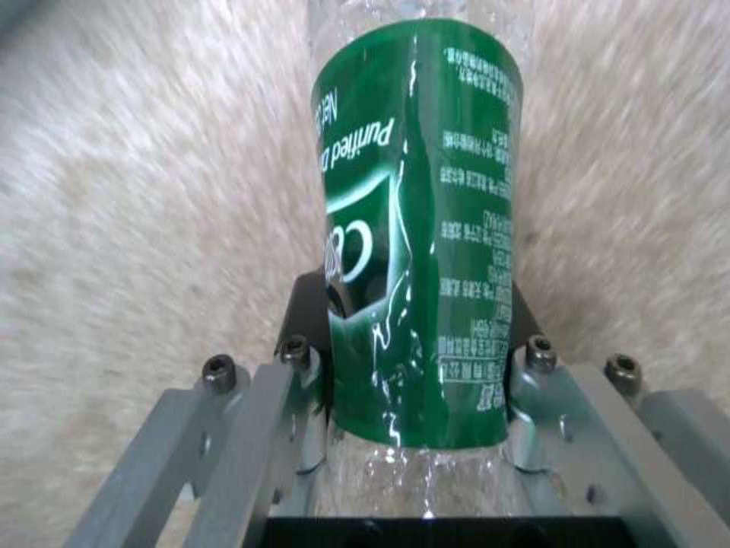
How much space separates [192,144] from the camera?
219 millimetres

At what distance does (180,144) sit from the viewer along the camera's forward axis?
0.22 metres

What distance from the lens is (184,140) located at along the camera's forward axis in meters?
0.22

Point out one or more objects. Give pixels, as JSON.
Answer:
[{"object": "green label", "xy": [418, 215]}]
